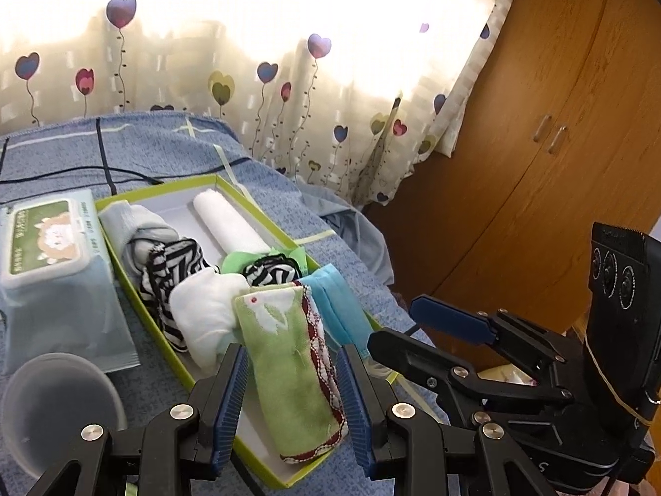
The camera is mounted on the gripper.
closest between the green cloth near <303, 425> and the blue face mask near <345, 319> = green cloth
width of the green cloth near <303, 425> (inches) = 2
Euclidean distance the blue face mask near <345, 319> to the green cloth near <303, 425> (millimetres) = 93
